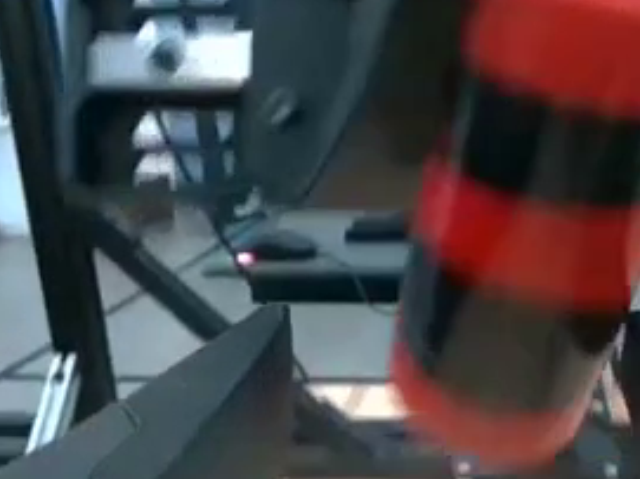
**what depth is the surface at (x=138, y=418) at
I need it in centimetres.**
~7.4 cm

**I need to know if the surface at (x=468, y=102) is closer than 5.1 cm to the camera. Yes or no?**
no

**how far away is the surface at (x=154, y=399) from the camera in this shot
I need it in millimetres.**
~78 mm

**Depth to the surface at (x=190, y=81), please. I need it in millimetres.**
~155 mm

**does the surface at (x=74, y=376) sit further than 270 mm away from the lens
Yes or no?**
yes

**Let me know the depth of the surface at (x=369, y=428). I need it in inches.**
~24.1 in

